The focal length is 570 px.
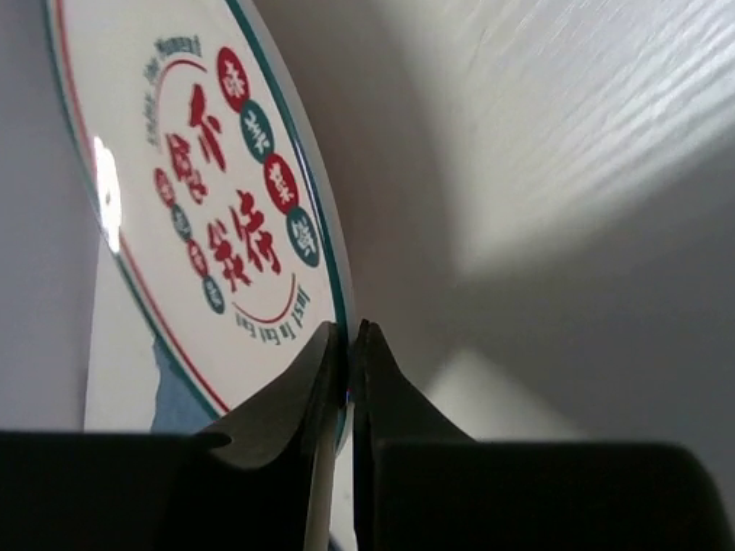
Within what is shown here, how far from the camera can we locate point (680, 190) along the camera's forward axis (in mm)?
95

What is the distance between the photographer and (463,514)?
3.1 centimetres

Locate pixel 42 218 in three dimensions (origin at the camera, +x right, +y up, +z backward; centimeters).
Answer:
(-19.6, 3.5, -34.3)

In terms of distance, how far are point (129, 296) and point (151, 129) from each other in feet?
0.602

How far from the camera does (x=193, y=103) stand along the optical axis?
0.186 metres

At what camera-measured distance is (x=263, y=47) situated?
0.132 m

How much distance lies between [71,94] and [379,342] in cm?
19.8

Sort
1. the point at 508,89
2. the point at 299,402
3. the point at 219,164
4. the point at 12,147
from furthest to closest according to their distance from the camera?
the point at 12,147 > the point at 219,164 > the point at 508,89 > the point at 299,402

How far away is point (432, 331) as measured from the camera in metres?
0.155

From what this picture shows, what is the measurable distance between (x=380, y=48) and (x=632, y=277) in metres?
0.075

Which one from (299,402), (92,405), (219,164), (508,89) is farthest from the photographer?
(92,405)

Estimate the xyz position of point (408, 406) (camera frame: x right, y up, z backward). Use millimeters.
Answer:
(6, -21, -90)

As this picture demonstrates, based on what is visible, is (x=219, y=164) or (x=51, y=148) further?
(x=51, y=148)

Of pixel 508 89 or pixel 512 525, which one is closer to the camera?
pixel 512 525

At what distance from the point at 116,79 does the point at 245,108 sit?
3.25 inches

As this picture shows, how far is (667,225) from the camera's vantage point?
99mm

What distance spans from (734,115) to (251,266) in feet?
0.486

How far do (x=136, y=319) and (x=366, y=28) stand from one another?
0.983 ft

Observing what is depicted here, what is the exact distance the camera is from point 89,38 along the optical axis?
0.213 m

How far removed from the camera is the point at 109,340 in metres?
0.455

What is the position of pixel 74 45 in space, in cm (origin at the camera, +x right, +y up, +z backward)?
(-11.5, 9.0, -22.2)

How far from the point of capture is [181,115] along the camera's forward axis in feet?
0.638

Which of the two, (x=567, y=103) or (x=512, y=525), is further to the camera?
(x=567, y=103)
